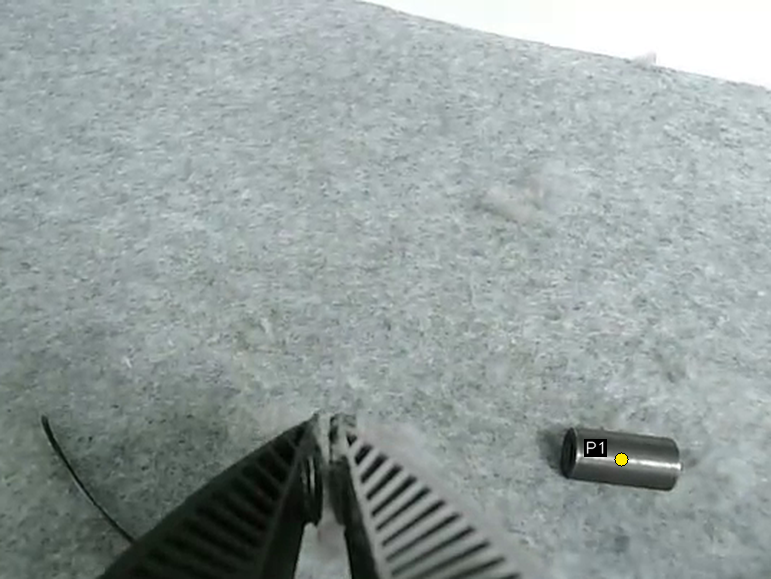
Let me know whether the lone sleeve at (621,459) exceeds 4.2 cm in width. no
